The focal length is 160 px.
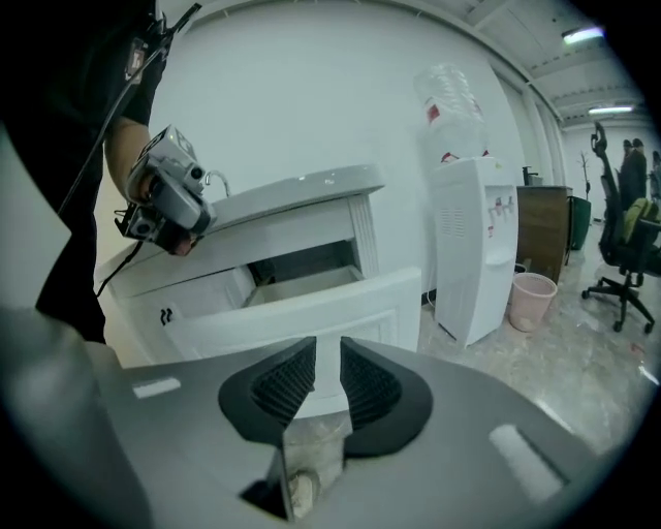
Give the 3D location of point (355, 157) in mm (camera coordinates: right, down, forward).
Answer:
(152, -535, 717)

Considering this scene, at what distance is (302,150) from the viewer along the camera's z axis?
0.69 m

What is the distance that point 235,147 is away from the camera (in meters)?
0.64

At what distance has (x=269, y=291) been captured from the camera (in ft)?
1.33

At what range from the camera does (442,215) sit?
2.078 feet

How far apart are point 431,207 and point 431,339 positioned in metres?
0.78

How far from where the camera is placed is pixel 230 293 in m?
0.34

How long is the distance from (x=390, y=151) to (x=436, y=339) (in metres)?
1.09

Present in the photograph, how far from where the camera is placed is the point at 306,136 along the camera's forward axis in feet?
2.20

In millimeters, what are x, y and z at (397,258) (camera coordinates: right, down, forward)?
(414, -15, 874)

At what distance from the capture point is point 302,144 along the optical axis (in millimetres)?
677

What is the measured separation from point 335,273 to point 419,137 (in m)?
0.98

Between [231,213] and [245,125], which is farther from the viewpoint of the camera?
[245,125]

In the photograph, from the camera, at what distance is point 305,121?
64.7 centimetres

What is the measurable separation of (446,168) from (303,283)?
73.5 cm

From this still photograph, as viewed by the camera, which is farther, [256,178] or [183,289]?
[256,178]

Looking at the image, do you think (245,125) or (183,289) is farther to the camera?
(245,125)
